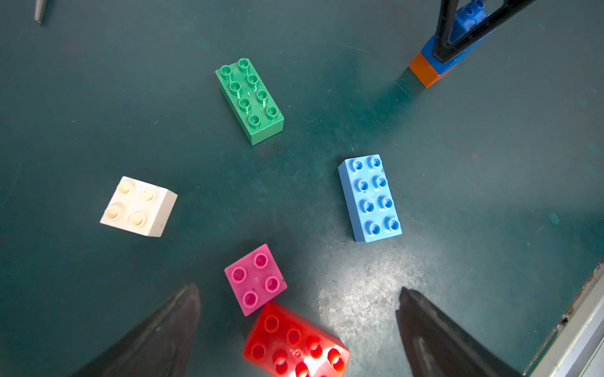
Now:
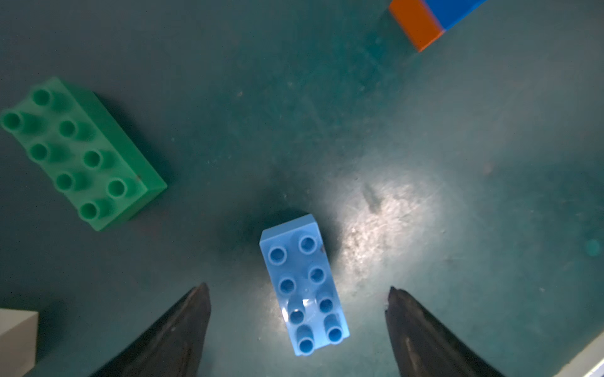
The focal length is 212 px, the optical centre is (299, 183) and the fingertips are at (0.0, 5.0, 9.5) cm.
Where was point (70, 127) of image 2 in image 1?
[254, 78]
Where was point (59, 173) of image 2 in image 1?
[243, 98]
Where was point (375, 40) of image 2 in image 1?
[402, 78]
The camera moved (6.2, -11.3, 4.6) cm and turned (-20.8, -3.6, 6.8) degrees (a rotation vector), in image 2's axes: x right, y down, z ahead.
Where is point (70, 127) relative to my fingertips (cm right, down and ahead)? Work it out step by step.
In image 1: (254, 78)
Lens distortion: small
With the camera's turn undone = (254, 78) rotated by (20.8, 3.6, -6.8) degrees = (235, -34)
Parallax in x = 235 − 70 = 165 px
Pixels from centre = 235 − 299 = -64 px
Depth = (focal length × move right − pixels from centre × move ahead) / parallax = (212 × 6.2 − (-64) × 4.6) / 165 = (1314.4 − (-294.4)) / 165 = 1608.8 / 165 = 9.8 cm
Right of the camera ≈ -10.7 cm
Down from the camera ≈ -2.4 cm
From the fingertips = (right, down, depth) − fingertips = (-10.7, -2.4, 9.8) − (0.0, 5.0, 9.5) = (-10.7, -7.4, 0.3) cm
Would the fingertips close on that exact spot? no
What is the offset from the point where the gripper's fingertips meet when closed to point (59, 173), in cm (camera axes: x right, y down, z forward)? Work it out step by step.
In image 1: (243, 98)
Lens distortion: small
With the camera's turn undone = (243, 98) rotated by (20.8, 3.6, -6.8) degrees = (228, 0)
Parallax in y = 0 − 173 = -173 px
Pixels from centre = 0 − 183 = -183 px
Depth = (focal length × move down − pixels from centre × move ahead) / parallax = (212 × (-11.3) − (-183) × 4.6) / (-173) = (-2395.6 − (-841.8)) / (-173) = -1553.8 / (-173) = 9.0 cm
Right of the camera = (x − centre x) × depth / focal length = (59 − 299) × 9.0 / 212 = -10.2 cm
Down from the camera = (y − centre y) × depth / focal length = (173 − 183) × 9.0 / 212 = -0.4 cm
From the fingertips = (right, down, depth) − fingertips = (-10.2, -0.4, 9.0) − (0.0, 5.0, 9.5) = (-10.2, -5.4, -0.5) cm
Would the fingertips close on that exact spot? no
